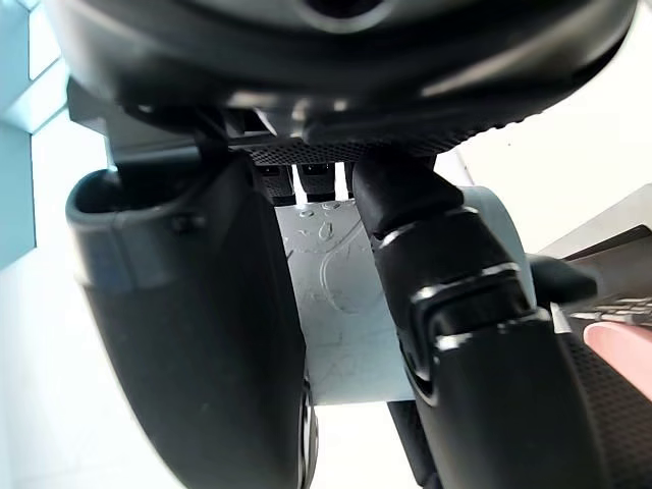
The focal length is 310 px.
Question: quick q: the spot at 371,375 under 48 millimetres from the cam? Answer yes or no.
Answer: No.

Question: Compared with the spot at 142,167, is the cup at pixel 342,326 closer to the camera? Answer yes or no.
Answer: No.

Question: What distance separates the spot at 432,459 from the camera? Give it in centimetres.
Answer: 10 centimetres.

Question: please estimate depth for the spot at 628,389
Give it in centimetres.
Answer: 6 centimetres.

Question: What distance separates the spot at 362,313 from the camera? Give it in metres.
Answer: 0.09 metres.

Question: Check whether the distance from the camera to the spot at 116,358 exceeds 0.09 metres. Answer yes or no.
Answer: No.

